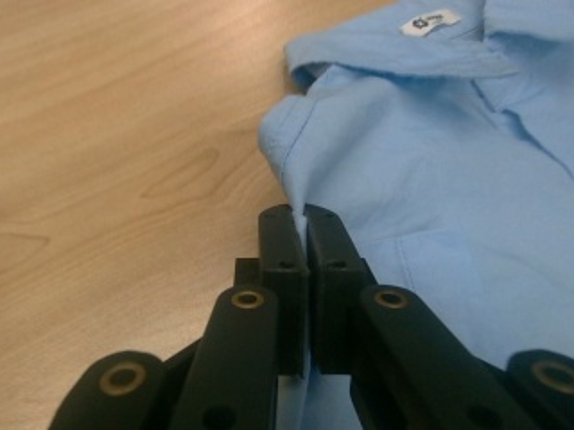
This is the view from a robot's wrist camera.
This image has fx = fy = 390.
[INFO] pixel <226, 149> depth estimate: 16 cm
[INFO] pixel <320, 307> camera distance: 8 cm
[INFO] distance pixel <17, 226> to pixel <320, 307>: 12 cm
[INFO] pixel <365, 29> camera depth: 20 cm
